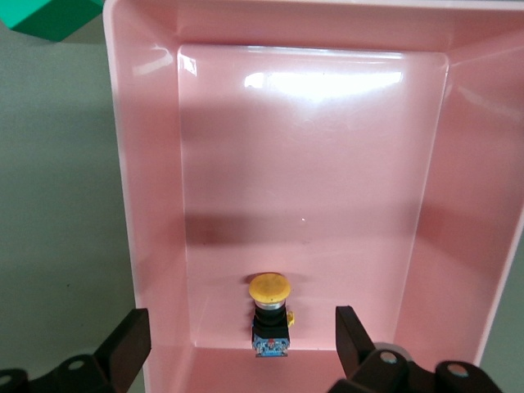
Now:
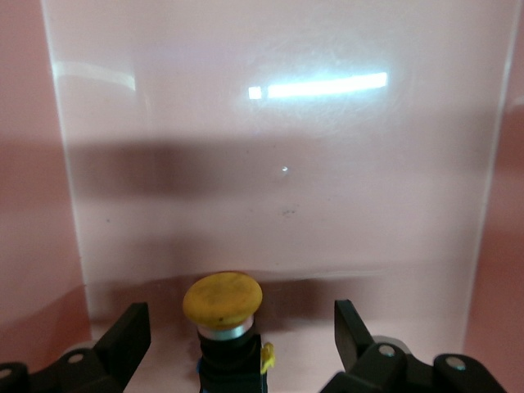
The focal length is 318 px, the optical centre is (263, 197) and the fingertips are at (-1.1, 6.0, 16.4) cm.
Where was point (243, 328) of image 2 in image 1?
[279, 304]
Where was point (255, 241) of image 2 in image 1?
[286, 256]
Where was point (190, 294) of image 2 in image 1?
[253, 285]
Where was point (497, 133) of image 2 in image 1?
[419, 214]
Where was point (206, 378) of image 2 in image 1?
[258, 328]
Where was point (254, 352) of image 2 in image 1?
[284, 316]
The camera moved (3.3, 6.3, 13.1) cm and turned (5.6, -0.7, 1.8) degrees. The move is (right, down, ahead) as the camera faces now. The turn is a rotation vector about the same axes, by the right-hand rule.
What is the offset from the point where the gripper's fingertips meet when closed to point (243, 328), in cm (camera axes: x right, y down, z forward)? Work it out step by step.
Same point in image 1: (279, 304)
Lens distortion: small
With the camera's turn undone = (279, 304) rotated by (-5.6, 0.7, -1.8) degrees = (288, 339)
Disparity in x = 288 - 243 = 45 px
Pixels from centre = 288 - 263 = 25 px
Depth = (focal length · move right - pixels from centre · move ahead) / disparity = (318 · 3.3 - 25 · 13.1) / 45 = (1049.4 - 327.5) / 45 = 721.9 / 45 = 16.0 cm
Right of the camera = (x - centre x) · depth / focal length = (243 - 263) · 16.0 / 318 = -1.0 cm
Down from the camera = (y - centre y) · depth / focal length = (328 - 197) · 16.0 / 318 = 6.6 cm
From the fingertips = (right, down, depth) - fingertips = (-1.0, 6.6, 16.0) - (-1.1, 6.0, 16.4) = (0.1, 0.6, -0.4) cm
If I closed now, would that point be between the fingertips? yes
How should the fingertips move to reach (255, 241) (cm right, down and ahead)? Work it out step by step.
Same point in image 1: (286, 256)
Lens distortion: small
With the camera's turn undone = (286, 256) rotated by (-5.6, 0.7, -1.8) degrees = (293, 288)
Disparity in y = 288 - 241 = 47 px
Pixels from centre = 288 - 197 = 91 px
Depth = (focal length · move down - pixels from centre · move ahead) / disparity = (318 · 6.3 - 91 · 13.1) / 47 = (2003.4 - 1192.1) / 47 = 811.3 / 47 = 17.3 cm
Right of the camera = (x - centre x) · depth / focal length = (255 - 263) · 17.3 / 318 = -0.4 cm
Down from the camera = (y - centre y) · depth / focal length = (241 - 197) · 17.3 / 318 = 2.4 cm
From the fingertips = (right, down, depth) - fingertips = (-0.4, 2.4, 17.3) - (-1.1, 6.0, 16.4) = (0.7, -3.6, 0.9) cm
If I closed now, would that point be between the fingertips? no
